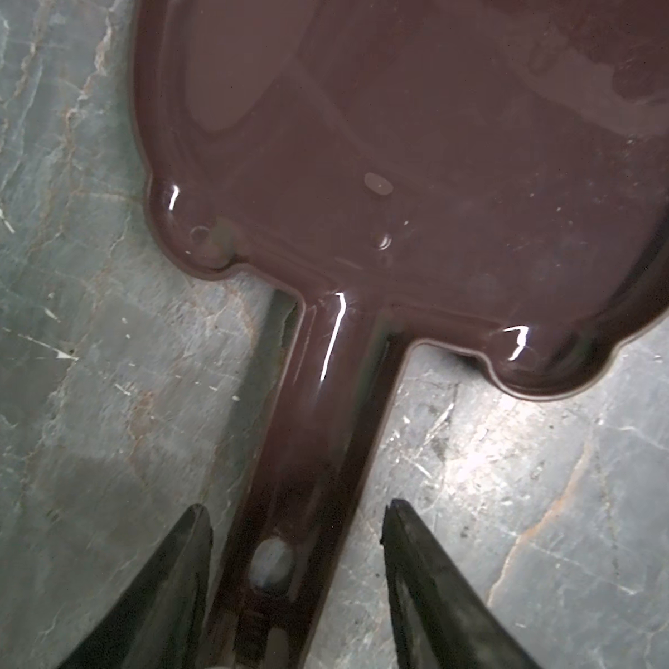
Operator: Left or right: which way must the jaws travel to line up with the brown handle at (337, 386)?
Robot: Right
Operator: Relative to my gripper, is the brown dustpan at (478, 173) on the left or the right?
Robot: Right
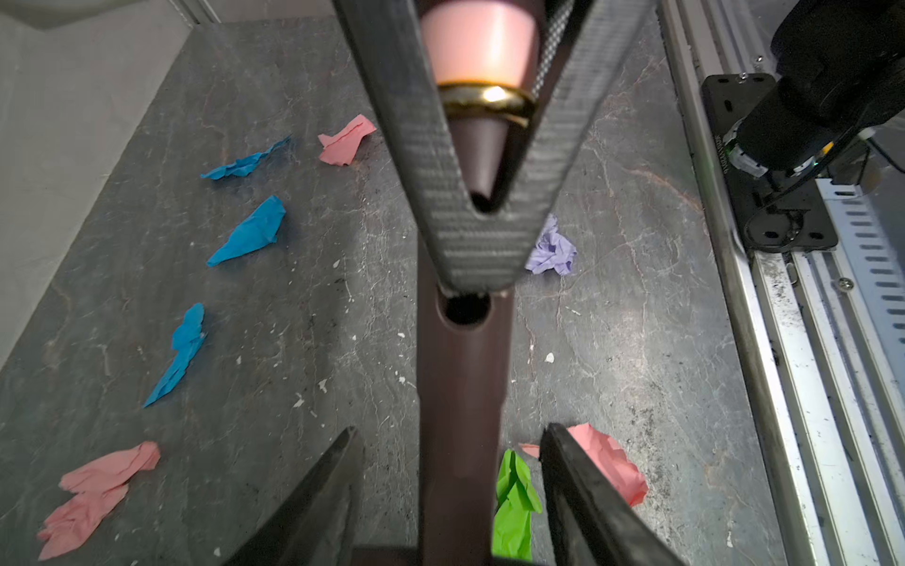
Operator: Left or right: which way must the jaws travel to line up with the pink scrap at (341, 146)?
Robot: Left
